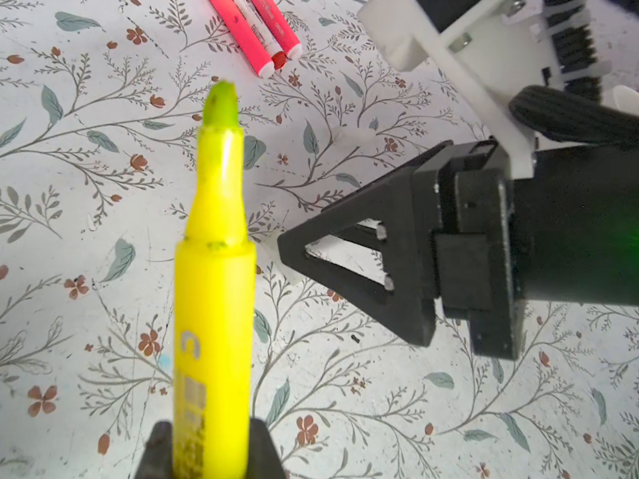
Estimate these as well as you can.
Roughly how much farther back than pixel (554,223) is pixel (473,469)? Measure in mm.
approximately 133 millimeters
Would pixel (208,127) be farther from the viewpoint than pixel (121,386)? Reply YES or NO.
NO
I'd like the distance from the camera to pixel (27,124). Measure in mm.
approximately 198 millimeters
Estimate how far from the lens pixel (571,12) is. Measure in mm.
approximately 159 millimeters
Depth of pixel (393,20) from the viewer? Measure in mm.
approximately 167 millimeters
